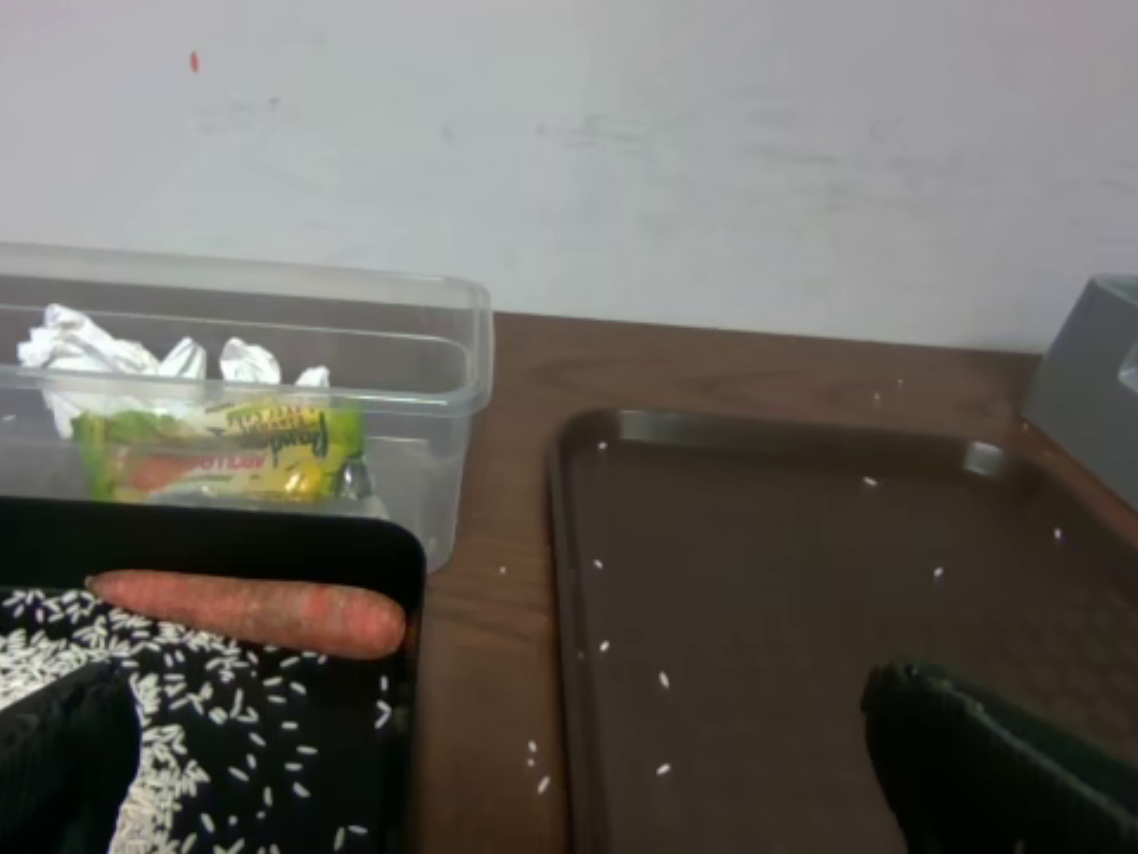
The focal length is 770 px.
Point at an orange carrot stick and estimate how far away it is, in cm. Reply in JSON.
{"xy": [245, 610], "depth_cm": 29.6}
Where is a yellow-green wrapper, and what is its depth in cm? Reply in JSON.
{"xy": [216, 447], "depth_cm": 32.5}
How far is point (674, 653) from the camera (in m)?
0.32
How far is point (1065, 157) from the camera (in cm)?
56.2
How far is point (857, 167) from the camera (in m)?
0.56
